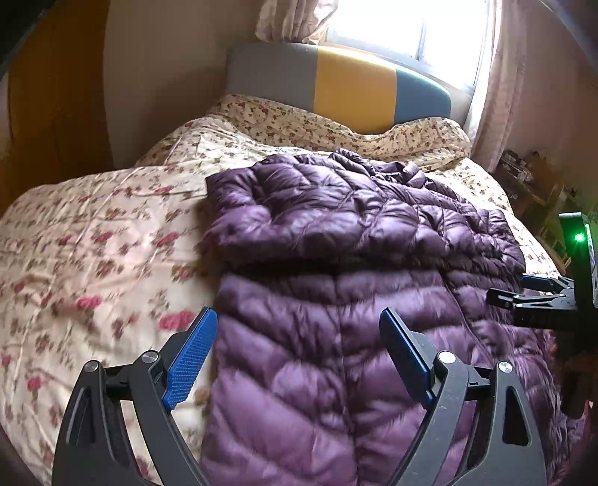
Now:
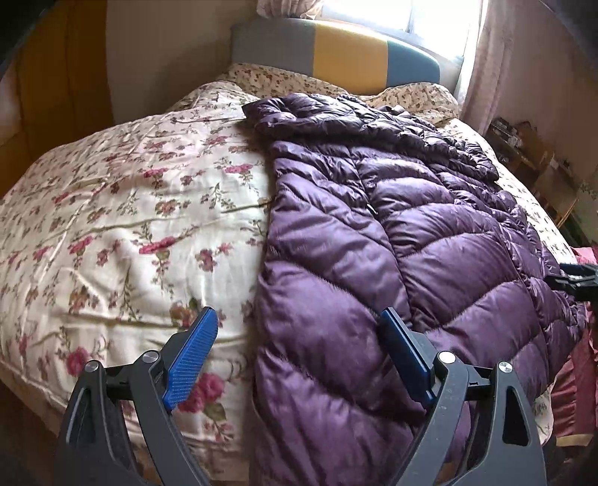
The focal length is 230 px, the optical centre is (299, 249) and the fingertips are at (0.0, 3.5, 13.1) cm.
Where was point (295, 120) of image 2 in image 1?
[258, 233]
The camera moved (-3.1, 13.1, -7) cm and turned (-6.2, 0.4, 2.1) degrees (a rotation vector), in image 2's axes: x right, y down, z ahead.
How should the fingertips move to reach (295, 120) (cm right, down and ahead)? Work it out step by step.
Match in image 1: (258, 233)
Lens distortion: too large to triangulate
Depth: about 25.6 cm
Right of the camera: about -0.6 cm
Down from the camera: about -16.2 cm
Offset = (right, down, depth) - fingertips = (-0.6, -16.2, 25.6) - (0.0, 3.5, 13.1) = (-0.6, -19.7, 12.5) cm
Between the fingers? no
